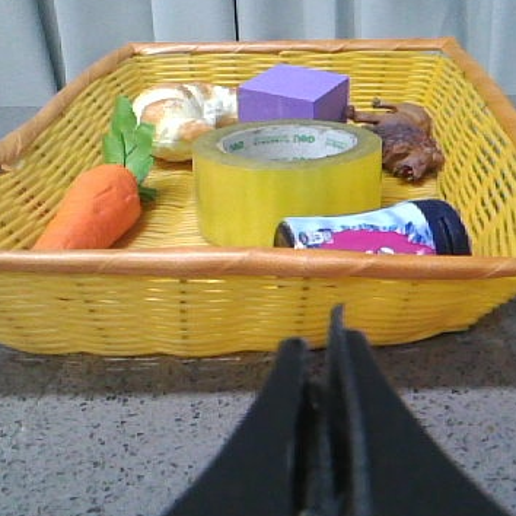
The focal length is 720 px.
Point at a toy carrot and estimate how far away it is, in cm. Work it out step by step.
Pixel: (99, 207)
Opposite edges: (80, 173), (141, 208)
Span in pixels = sqrt((141 - 80)^2 + (208 - 173)^2) = 70 px
Physical span ≈ 3.9 cm
Depth = focal length * physical span / span in pixels = 720 * 3.9 / 70 = 40.1 cm
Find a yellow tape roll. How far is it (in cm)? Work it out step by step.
Pixel: (261, 174)
Opposite edges: (196, 182), (379, 182)
Span in pixels = 379 - 196 = 183 px
Physical span ≈ 10.2 cm
Depth = focal length * physical span / span in pixels = 720 * 10.2 / 183 = 40.1 cm
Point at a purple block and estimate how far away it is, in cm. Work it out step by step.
Pixel: (283, 91)
Opposite edges: (238, 93), (347, 93)
Span in pixels = 347 - 238 = 109 px
Physical span ≈ 7.8 cm
Depth = focal length * physical span / span in pixels = 720 * 7.8 / 109 = 51.5 cm
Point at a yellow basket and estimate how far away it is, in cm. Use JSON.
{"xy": [196, 287], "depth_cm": 26.4}
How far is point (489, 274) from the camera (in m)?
0.26
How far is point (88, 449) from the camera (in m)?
0.26
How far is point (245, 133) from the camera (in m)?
0.45
